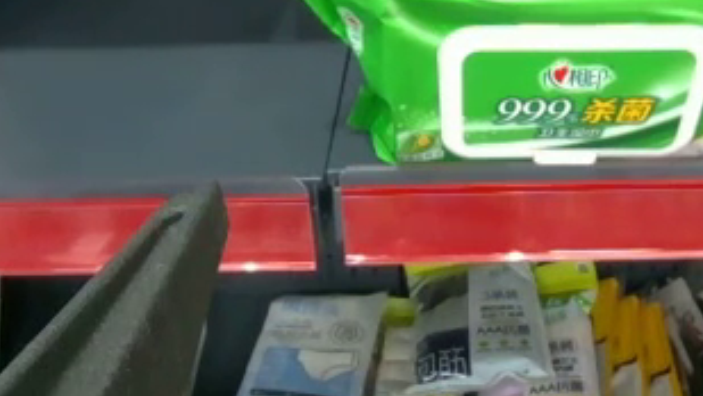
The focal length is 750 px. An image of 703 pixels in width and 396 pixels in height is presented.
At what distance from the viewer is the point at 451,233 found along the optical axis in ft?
1.248

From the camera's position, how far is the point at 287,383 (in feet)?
2.399

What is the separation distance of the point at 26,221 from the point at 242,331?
455 millimetres

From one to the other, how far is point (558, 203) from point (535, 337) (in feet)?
1.105

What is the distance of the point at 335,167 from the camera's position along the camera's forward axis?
1.293 feet

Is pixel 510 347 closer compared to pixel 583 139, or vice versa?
pixel 583 139

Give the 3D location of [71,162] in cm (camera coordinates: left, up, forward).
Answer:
(14.9, 1.8, 42.5)

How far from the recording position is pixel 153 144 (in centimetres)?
43.1

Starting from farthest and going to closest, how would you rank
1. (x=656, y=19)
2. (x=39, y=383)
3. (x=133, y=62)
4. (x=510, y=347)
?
1. (x=510, y=347)
2. (x=133, y=62)
3. (x=656, y=19)
4. (x=39, y=383)

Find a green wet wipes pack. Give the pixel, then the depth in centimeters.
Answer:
(576, 30), 31.0 centimeters

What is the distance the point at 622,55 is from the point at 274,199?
0.604 feet

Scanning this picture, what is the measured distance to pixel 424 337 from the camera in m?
0.717

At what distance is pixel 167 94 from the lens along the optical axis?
1.534 feet

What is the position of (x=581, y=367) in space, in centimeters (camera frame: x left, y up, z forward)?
(-23.3, -17.2, 72.4)

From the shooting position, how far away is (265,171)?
400mm

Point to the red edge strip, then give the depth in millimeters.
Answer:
(246,231), 393 millimeters

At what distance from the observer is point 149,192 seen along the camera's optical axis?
398 mm

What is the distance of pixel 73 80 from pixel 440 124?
25.4 centimetres
